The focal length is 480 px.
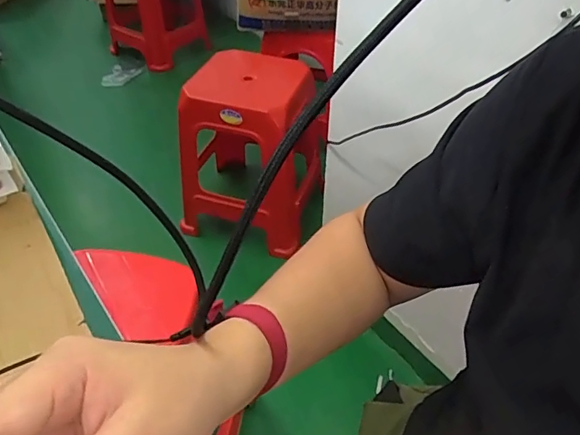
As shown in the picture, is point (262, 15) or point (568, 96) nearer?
point (568, 96)

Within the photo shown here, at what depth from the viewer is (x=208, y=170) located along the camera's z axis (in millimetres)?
1724

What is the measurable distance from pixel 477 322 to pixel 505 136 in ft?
0.431

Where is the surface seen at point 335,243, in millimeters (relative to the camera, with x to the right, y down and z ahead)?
(39, 22, 411)

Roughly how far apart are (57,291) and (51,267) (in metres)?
0.035

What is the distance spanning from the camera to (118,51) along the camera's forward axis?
265.2 centimetres

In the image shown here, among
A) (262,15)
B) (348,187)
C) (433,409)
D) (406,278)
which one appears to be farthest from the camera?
(262,15)

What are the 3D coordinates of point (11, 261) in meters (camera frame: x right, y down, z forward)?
(-0.274, 0.043, 0.485)

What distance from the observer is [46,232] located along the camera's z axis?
1.674 feet

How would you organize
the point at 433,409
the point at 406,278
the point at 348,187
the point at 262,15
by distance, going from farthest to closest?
1. the point at 262,15
2. the point at 348,187
3. the point at 433,409
4. the point at 406,278

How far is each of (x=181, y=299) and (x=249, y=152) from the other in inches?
41.03

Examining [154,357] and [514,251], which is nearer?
[154,357]

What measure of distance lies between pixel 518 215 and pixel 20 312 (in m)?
0.419

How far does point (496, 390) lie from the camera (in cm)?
31.8

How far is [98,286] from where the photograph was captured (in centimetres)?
80.2

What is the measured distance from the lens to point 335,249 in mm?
403

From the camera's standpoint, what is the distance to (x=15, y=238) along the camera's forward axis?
50.4 centimetres

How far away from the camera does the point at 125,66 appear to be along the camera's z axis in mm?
2598

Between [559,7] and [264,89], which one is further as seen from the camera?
[264,89]

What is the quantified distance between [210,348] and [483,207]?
0.181m

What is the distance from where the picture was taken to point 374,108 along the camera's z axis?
899 mm

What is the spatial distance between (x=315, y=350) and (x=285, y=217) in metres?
1.187

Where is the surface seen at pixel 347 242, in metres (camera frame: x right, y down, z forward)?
(0.049, 0.021, 0.410)
